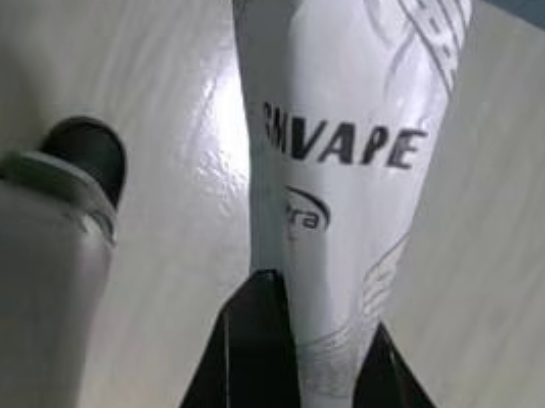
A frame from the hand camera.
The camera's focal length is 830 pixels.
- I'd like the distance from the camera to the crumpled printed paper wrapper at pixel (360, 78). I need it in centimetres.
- 6.5 cm
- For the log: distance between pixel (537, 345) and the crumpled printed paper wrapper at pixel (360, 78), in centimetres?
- 72.4 cm
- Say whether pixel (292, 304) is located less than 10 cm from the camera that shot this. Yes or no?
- Yes
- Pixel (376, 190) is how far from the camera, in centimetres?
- 6.7 cm
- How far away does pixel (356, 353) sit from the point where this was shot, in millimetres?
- 73 mm
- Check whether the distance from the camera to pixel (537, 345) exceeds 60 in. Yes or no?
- No
